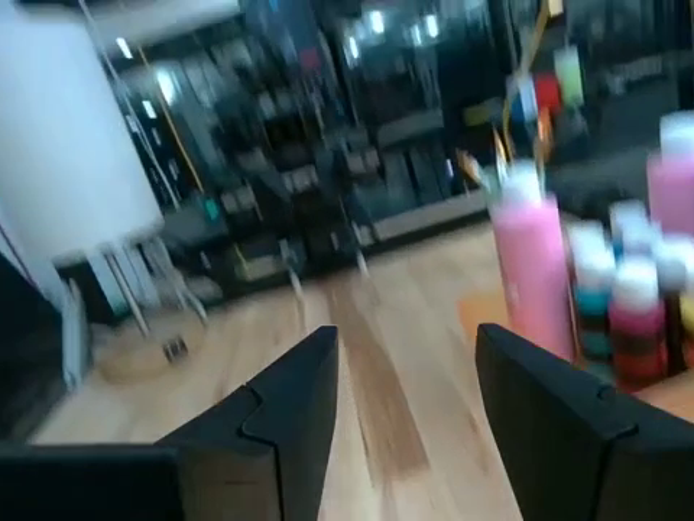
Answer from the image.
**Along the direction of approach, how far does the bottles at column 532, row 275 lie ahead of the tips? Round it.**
23 cm

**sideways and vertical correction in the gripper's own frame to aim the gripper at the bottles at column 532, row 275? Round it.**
11 cm right / 8 cm down

